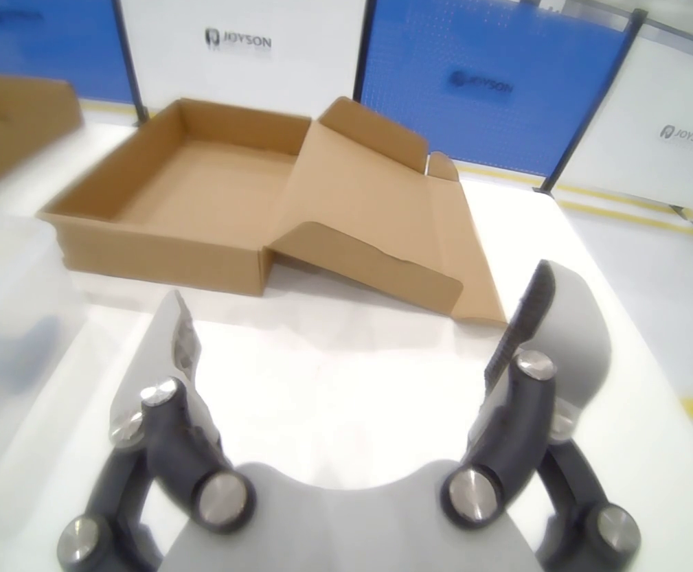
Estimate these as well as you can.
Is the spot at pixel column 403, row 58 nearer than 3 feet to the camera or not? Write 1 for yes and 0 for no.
0
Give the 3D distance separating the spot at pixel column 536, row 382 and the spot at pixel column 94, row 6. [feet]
9.7 feet
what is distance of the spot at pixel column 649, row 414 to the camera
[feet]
1.0 feet
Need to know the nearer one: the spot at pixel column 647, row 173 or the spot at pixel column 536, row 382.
the spot at pixel column 536, row 382
